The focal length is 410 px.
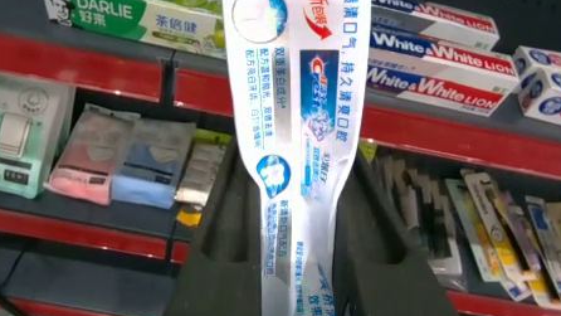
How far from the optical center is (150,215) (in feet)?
2.513

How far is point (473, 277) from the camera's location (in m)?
0.812

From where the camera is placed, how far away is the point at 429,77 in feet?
1.440

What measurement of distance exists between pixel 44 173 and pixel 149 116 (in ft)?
0.778

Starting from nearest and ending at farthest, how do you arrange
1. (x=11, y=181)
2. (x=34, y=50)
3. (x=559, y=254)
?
(x=34, y=50) < (x=11, y=181) < (x=559, y=254)

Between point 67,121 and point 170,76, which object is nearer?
point 170,76

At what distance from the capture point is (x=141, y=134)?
0.824m

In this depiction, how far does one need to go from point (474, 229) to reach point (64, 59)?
80.2 cm

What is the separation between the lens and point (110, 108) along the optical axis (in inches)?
33.89

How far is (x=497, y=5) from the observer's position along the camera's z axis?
2.144ft

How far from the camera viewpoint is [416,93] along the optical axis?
1.491 ft

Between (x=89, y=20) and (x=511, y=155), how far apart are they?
1.574 feet

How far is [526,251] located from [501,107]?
1.618 ft

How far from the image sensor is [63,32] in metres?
0.424

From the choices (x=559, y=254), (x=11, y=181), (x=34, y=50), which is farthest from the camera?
(x=559, y=254)

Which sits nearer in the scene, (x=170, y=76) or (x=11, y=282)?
(x=170, y=76)

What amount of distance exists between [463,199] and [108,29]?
774mm

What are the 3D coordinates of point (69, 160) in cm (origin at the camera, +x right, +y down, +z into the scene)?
(-40.3, 0.5, 75.9)

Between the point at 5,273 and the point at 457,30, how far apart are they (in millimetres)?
1129

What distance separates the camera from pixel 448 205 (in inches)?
35.21

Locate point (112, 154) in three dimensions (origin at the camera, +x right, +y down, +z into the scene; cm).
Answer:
(-32.9, -0.7, 78.2)

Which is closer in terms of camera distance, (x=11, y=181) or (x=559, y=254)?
(x=11, y=181)

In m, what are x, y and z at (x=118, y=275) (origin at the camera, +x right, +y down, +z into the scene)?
(-0.429, 0.308, 1.062)
